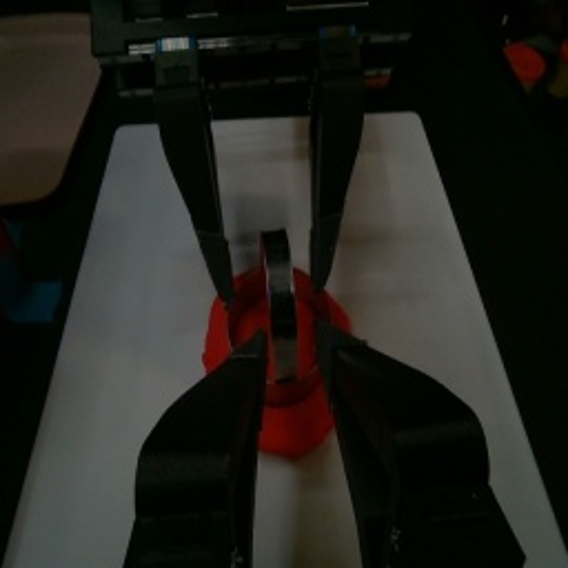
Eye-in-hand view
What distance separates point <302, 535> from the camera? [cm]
~17.6 cm
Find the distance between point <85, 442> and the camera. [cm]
~20.3 cm
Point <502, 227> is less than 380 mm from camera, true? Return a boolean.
true
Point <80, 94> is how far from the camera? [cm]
~35.4 cm
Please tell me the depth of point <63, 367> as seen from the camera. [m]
~0.223 m
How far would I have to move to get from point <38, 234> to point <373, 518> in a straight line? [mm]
~288 mm
